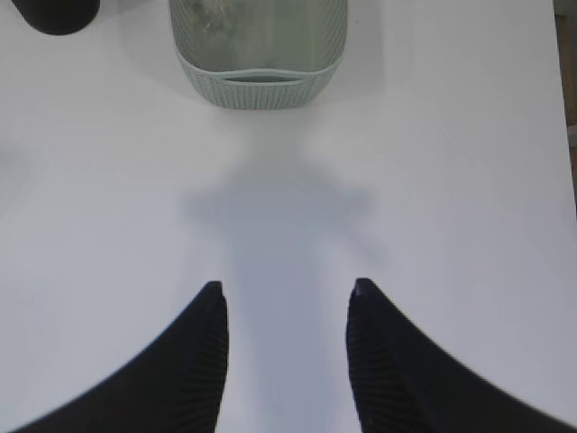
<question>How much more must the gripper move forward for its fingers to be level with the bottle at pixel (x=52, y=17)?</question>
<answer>The axial distance from the jaws to the bottle at pixel (x=52, y=17) is 36.9 centimeters.</answer>
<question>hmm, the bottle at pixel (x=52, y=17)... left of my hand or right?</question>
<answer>To reach the bottle at pixel (x=52, y=17), the hand has to go left.</answer>
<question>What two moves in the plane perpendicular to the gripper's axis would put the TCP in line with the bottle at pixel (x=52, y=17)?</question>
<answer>The sideways and vertical offset from the gripper's axis to the bottle at pixel (x=52, y=17) is 21.7 centimeters left and 5.5 centimeters up.</answer>
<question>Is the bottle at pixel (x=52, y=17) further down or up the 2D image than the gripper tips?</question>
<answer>The bottle at pixel (x=52, y=17) is further up in the 2D image.</answer>
